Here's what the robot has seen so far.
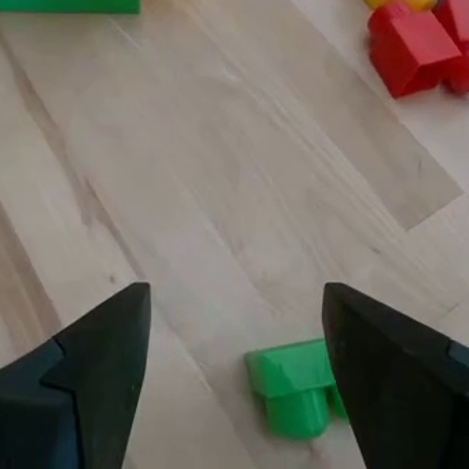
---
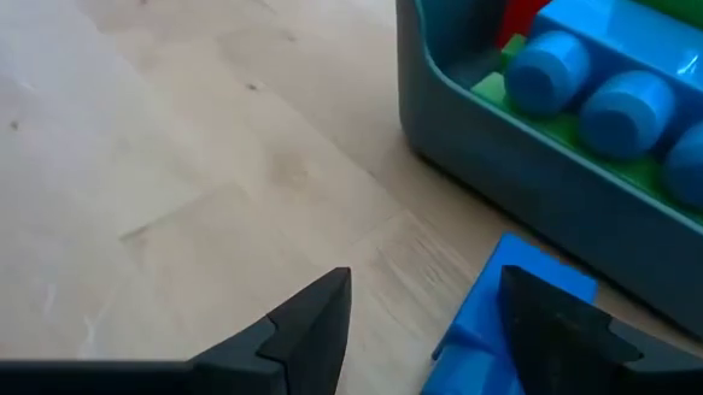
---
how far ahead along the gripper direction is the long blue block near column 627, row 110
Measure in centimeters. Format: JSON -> {"answer_cm": 3.5}
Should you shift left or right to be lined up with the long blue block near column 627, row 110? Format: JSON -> {"answer": "right"}
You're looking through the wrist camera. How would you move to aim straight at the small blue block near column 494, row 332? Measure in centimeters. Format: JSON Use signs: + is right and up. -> {"right_cm": 1.7, "up_cm": -0.9}
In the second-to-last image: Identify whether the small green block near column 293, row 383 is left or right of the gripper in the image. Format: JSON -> {"answer": "right"}
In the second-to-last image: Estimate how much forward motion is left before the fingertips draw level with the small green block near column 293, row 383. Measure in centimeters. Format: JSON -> {"answer_cm": 5.8}
